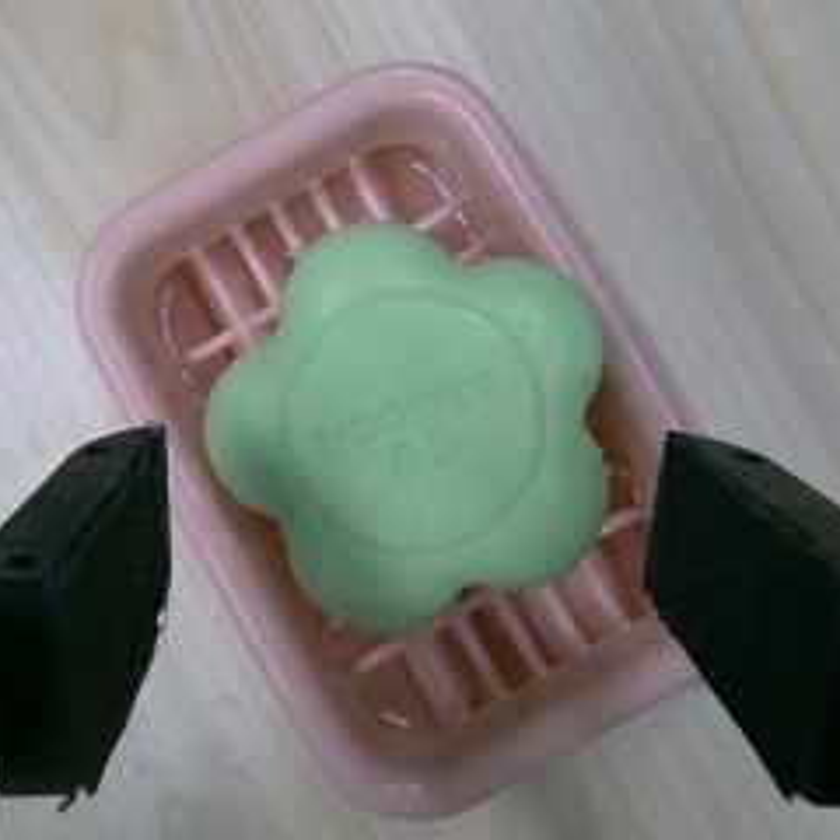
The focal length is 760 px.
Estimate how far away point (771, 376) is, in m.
0.161
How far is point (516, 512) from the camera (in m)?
0.112
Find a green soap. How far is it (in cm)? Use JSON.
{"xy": [400, 435], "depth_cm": 11.2}
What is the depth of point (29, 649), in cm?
6.0
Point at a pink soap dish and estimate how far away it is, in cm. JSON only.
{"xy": [435, 708], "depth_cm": 14.3}
